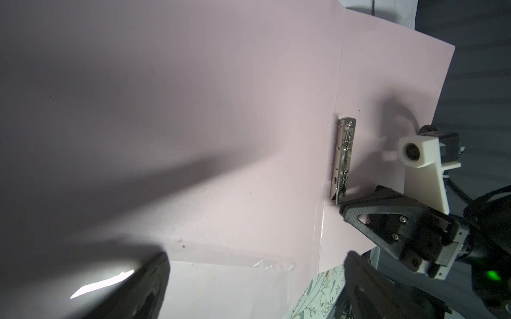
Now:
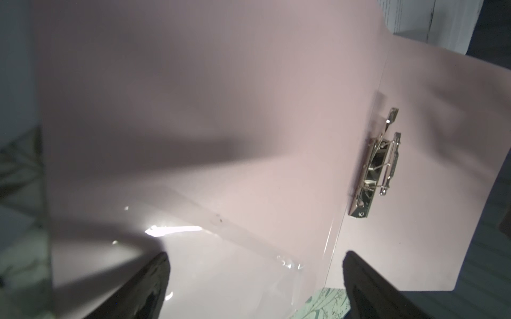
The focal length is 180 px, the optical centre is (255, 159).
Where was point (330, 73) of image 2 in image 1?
[232, 32]
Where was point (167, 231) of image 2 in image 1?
out of view
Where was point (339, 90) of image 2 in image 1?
[256, 56]
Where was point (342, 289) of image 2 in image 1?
[325, 278]
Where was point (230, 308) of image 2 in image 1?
out of view
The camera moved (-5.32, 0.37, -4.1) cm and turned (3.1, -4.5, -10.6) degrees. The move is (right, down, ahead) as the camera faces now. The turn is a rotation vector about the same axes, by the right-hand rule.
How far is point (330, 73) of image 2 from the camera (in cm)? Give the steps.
Same point in image 1: (232, 32)
Lens distortion: small, but non-square pixels can throw off triangulation
Depth ~ 14.4 cm
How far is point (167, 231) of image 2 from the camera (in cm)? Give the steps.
Same point in image 1: out of view, so can't triangulate
Depth ~ 9.8 cm
